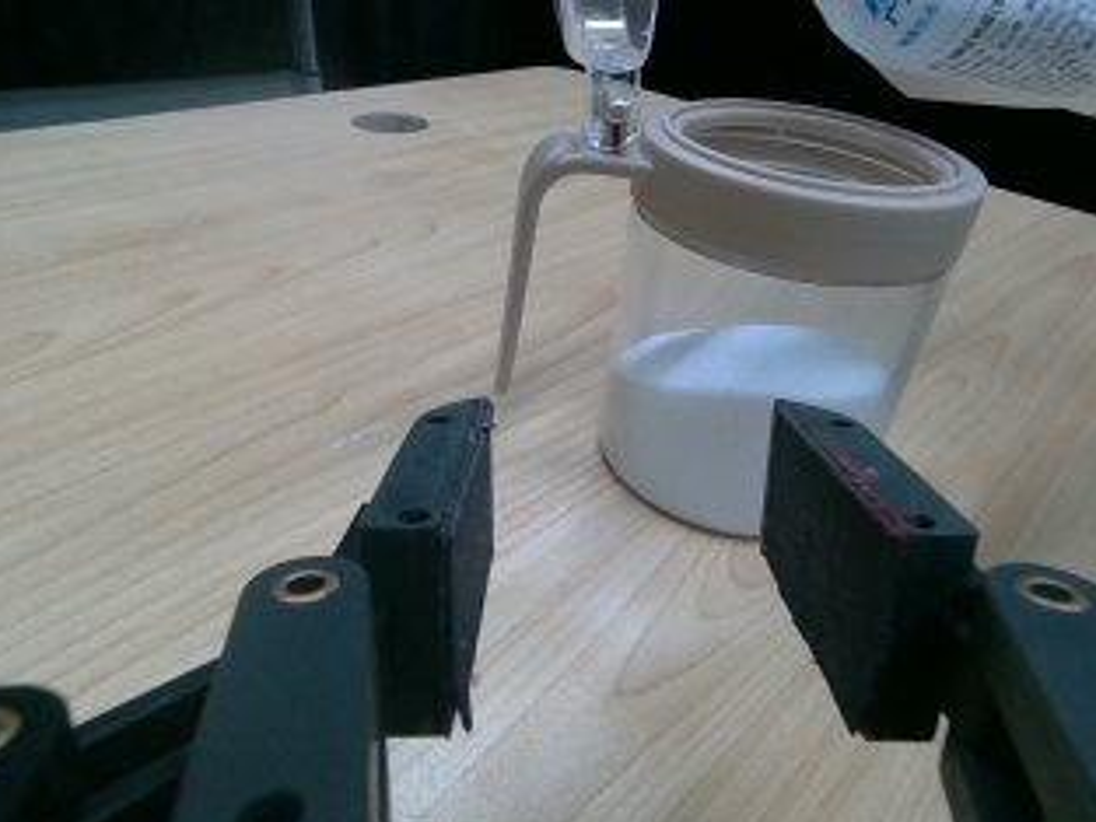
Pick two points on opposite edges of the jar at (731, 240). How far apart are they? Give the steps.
Real size: about 11.3 cm
Edges: (628, 485), (790, 101)
Size in pixels = sqrt((790 - 628)^2 + (485 - 101)^2) = 417 px
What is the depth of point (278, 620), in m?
0.07
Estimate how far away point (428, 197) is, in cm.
38.8
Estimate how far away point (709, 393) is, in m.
0.18
